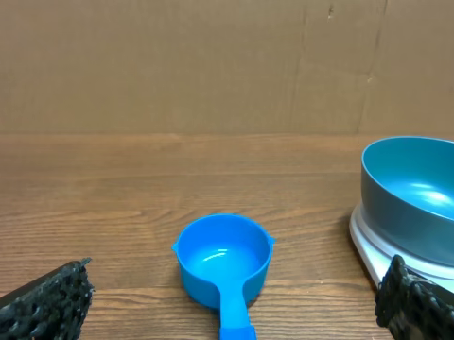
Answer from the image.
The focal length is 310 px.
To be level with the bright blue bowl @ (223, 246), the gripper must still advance 18.3 centimeters.
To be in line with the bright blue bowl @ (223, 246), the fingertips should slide 1.7 centimeters left.
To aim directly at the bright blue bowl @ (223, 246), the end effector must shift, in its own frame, down.
